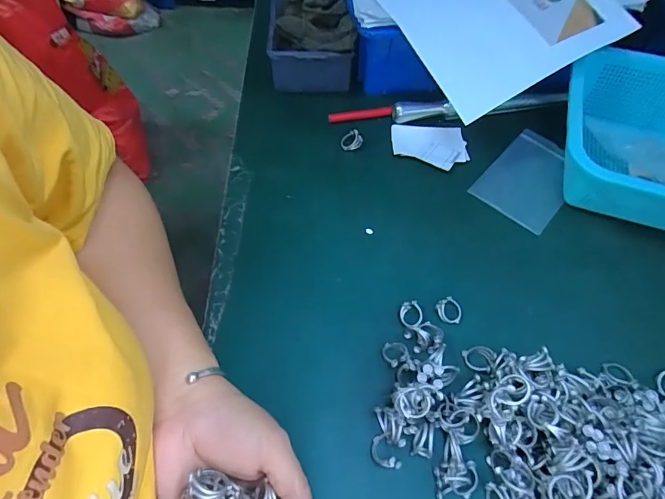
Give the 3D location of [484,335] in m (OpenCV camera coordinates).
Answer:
(0.127, 0.071, 0.339)

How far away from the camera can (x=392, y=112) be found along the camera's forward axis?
0.458 meters

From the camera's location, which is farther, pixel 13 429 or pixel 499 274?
pixel 499 274

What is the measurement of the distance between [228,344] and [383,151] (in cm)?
25.3

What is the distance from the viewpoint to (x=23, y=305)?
0.166 metres

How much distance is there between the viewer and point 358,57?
464 mm

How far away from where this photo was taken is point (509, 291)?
1.172ft

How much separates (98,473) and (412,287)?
25.8cm

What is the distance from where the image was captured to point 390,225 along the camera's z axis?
395mm

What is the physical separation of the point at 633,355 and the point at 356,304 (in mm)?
225

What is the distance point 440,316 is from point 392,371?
63mm

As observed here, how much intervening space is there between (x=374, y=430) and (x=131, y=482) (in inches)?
6.44

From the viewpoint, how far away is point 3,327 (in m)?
0.156

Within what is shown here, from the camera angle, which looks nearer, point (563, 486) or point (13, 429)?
point (13, 429)

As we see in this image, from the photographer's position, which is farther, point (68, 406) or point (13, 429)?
point (68, 406)

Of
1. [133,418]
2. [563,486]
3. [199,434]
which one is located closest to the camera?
[133,418]

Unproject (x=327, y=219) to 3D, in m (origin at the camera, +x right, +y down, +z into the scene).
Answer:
(-0.005, -0.029, 0.405)

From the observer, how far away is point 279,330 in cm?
34.2

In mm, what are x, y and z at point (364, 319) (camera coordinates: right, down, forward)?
(27, 59, 346)

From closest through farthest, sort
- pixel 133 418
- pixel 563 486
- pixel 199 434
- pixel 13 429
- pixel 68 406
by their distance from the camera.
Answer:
pixel 13 429 → pixel 68 406 → pixel 133 418 → pixel 199 434 → pixel 563 486

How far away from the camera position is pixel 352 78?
507mm

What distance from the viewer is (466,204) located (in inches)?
16.01

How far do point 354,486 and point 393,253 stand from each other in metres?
0.192
